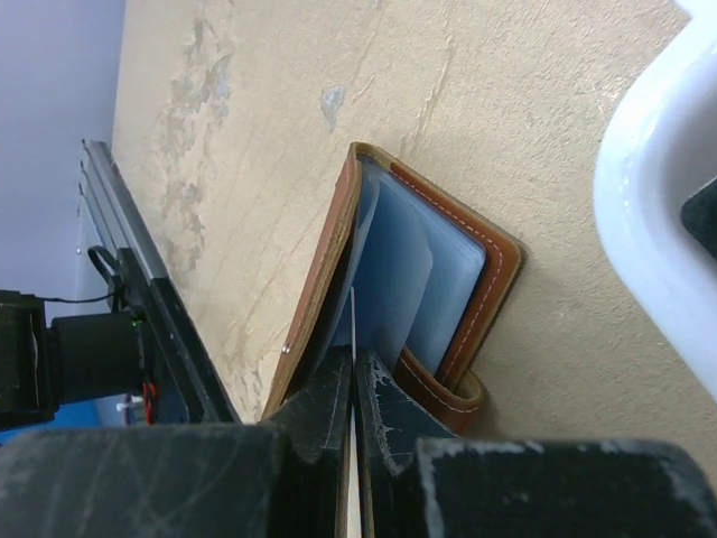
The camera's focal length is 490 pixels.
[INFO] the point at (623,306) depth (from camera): 10.9 cm
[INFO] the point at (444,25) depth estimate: 14.7 cm
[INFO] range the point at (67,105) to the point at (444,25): 50.3 cm
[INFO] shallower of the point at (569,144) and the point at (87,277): the point at (569,144)
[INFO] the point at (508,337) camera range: 13.4 cm
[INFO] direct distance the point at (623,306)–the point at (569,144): 4.1 cm
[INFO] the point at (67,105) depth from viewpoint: 51.2 cm
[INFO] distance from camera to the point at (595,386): 11.5 cm
